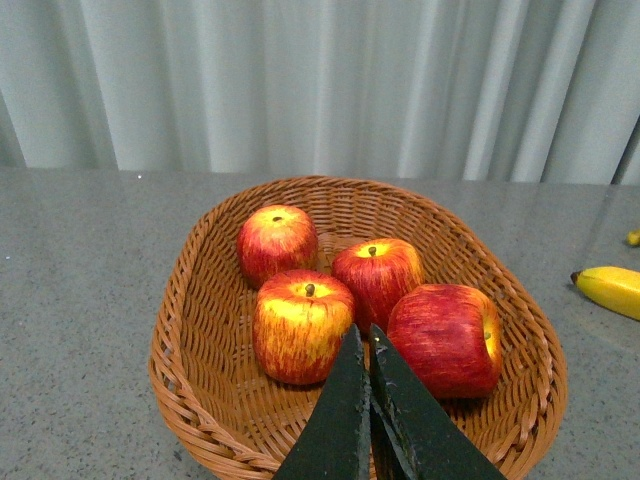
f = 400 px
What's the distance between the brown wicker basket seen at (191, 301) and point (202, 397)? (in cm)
8.7 cm
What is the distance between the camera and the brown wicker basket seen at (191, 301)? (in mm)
277 mm
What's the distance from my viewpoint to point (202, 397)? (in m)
0.205 m
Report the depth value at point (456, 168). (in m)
0.665 m
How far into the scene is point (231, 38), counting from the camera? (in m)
0.565 m
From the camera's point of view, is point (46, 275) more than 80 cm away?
no
